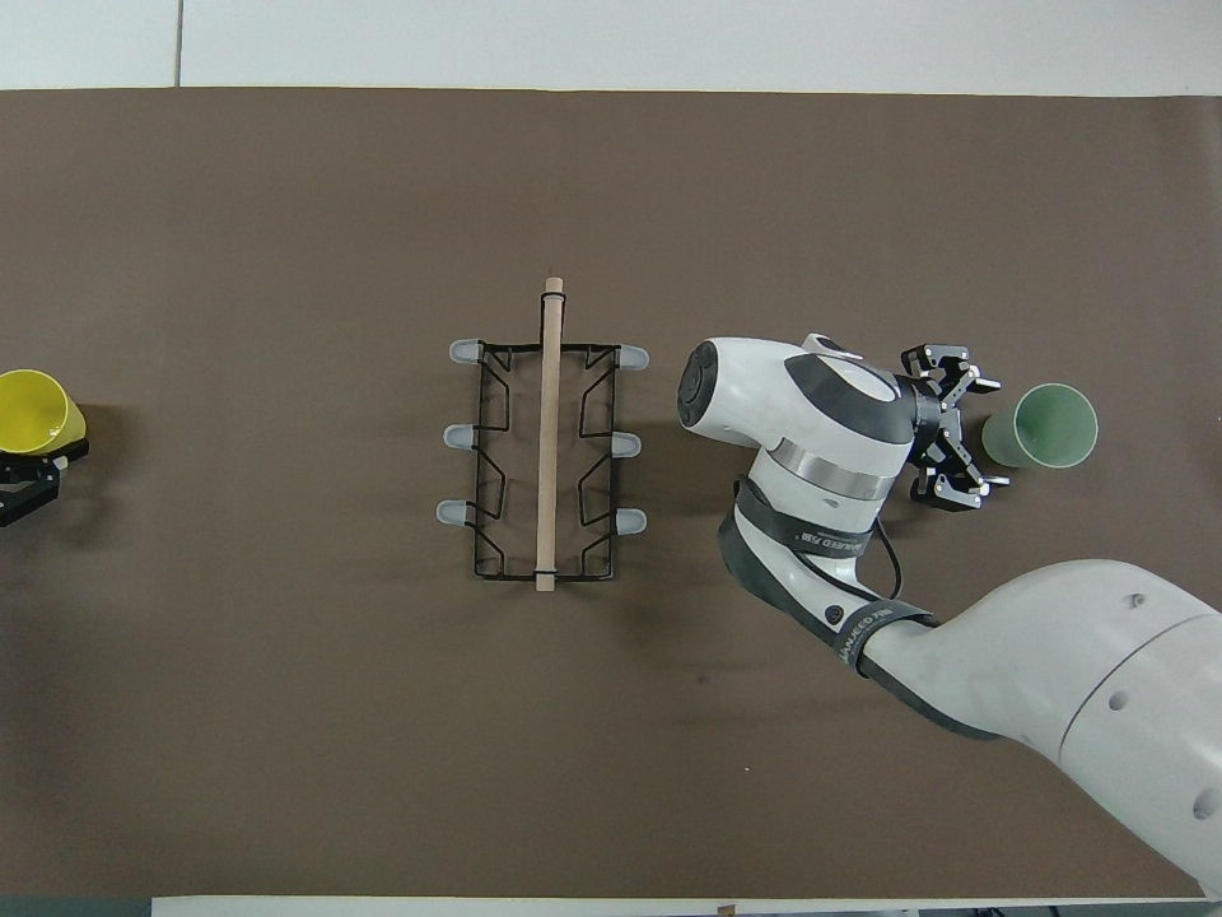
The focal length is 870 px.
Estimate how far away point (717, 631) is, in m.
0.84
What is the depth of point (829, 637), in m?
0.59
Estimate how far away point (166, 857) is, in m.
0.81
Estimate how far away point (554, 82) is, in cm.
90.2
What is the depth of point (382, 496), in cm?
85.3
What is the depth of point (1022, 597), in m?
0.46
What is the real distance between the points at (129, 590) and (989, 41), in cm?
103.4
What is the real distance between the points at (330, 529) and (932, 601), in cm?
58.8
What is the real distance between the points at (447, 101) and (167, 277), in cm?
33.5
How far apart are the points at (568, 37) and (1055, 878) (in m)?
0.95
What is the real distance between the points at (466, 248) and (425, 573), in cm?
32.8
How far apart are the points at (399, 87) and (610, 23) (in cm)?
23.2
